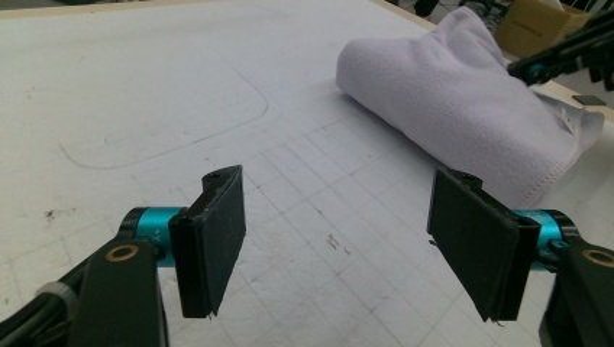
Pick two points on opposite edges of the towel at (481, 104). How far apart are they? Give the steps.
Physical span ≈ 15.3 cm
Edge pixels: (391, 39), (569, 168)
Span in pixels = √((569 - 391)² + (168 - 39)²) = 220 px
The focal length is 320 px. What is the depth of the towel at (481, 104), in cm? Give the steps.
Distance = focal length × physical span / span in pixels = 320 × 15.3 / 220 = 22.3 cm
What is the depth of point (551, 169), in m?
0.183
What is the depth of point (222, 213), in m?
0.081
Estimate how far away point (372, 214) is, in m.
0.195
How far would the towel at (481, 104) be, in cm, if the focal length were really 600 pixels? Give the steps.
Distance = focal length × physical span / span in pixels = 600 × 15.3 / 220 = 41.7 cm
